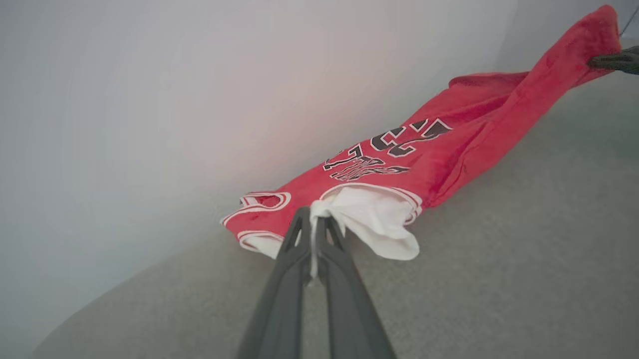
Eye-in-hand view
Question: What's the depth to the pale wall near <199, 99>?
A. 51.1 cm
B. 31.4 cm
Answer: B. 31.4 cm

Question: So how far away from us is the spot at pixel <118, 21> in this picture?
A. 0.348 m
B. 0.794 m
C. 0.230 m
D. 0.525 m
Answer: C. 0.230 m

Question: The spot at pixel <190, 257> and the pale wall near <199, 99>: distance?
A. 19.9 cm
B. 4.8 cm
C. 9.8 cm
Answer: A. 19.9 cm

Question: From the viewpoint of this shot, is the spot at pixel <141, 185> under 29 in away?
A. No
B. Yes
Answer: B. Yes

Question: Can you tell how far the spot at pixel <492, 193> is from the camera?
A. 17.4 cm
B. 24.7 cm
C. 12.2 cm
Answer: B. 24.7 cm

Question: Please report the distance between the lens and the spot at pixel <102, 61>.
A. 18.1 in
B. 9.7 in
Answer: B. 9.7 in

